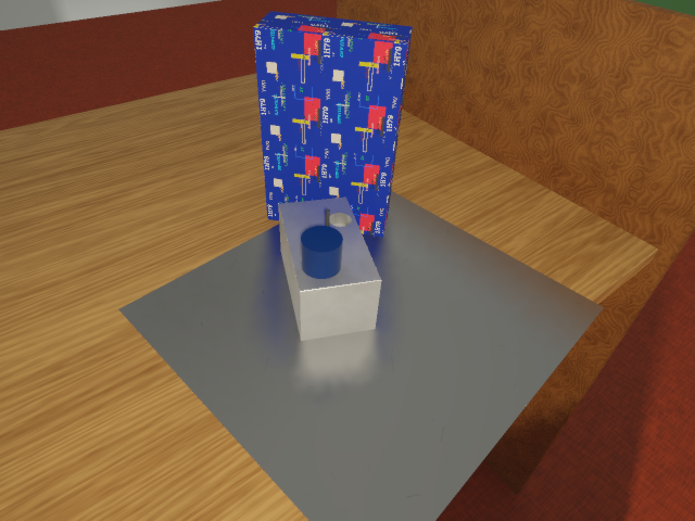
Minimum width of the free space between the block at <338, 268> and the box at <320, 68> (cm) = 2.7cm
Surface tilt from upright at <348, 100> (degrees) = 0°
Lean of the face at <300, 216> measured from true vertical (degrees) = 90°
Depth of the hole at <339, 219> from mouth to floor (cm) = 1.6cm
